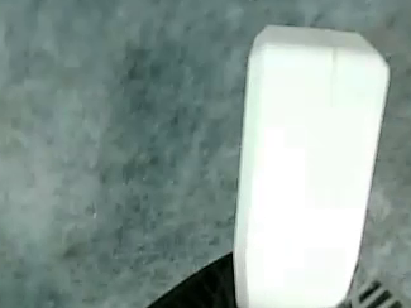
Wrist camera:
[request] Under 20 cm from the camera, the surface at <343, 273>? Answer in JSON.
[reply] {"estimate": true}
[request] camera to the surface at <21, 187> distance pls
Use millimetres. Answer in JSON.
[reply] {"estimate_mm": 139}
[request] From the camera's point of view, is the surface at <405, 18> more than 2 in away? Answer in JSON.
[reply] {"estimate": true}
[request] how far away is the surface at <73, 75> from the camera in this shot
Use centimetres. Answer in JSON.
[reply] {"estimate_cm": 12.6}
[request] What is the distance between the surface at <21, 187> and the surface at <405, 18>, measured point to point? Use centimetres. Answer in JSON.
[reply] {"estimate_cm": 9.4}
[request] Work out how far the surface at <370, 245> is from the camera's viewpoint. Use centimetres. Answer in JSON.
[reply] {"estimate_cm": 15.3}
